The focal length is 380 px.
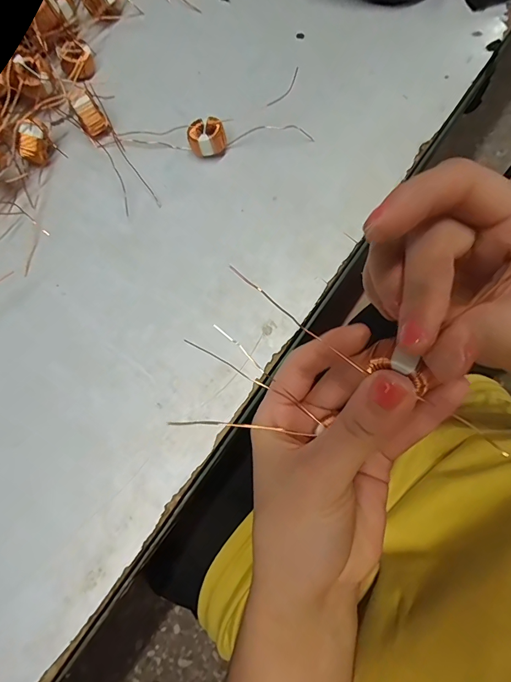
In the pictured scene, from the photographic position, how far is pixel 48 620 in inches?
7.69

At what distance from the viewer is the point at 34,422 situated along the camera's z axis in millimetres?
222

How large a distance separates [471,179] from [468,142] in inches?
46.41

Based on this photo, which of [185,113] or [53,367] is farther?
[185,113]

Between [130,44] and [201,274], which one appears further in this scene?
[130,44]

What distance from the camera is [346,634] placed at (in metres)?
0.175

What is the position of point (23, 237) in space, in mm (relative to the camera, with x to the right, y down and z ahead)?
(-150, -67, 246)

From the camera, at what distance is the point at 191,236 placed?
250 mm

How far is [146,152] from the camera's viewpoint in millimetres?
264

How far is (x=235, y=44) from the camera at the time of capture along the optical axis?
0.290m

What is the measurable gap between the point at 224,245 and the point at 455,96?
0.675 feet

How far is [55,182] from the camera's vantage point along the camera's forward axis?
25.9cm

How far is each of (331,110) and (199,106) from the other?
0.096 metres

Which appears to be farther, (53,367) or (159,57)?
(159,57)

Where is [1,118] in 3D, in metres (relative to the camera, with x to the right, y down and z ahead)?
(-0.161, -0.141, 0.242)

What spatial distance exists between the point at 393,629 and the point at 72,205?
0.305 meters

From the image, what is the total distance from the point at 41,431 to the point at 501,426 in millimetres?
298

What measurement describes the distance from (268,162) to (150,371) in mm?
160

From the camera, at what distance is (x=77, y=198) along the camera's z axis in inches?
10.06

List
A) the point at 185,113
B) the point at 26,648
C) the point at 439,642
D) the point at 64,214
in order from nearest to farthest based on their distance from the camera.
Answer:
the point at 439,642 → the point at 26,648 → the point at 64,214 → the point at 185,113

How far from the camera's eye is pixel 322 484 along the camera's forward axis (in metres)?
0.152

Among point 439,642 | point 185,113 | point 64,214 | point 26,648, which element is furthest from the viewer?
point 185,113

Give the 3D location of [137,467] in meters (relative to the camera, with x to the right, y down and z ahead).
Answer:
(-0.067, 0.072, 0.215)
